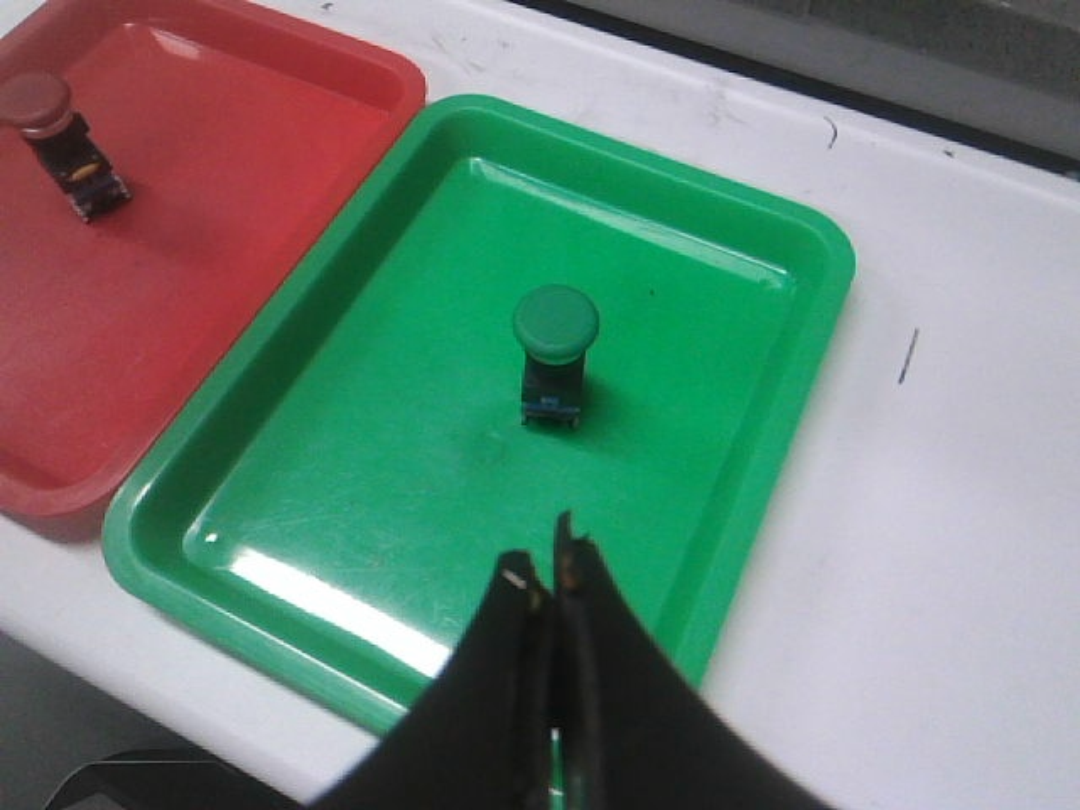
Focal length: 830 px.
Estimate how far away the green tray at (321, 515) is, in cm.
38.9
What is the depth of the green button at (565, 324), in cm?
35.2
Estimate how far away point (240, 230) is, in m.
0.475
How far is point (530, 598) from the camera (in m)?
0.096
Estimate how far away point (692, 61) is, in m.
0.558
